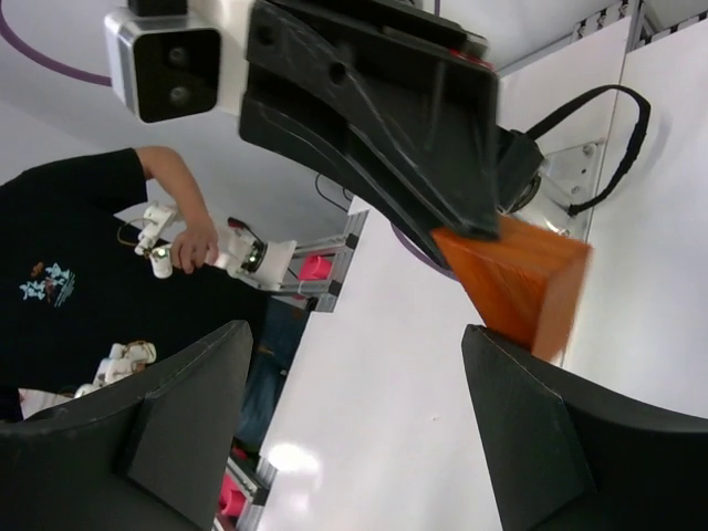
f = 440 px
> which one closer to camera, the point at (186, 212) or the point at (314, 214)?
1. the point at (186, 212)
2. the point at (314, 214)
1.
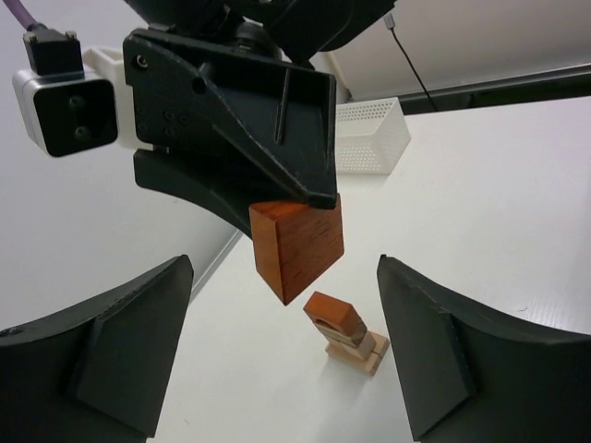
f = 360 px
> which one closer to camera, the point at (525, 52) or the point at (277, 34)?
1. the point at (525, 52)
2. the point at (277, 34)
2.
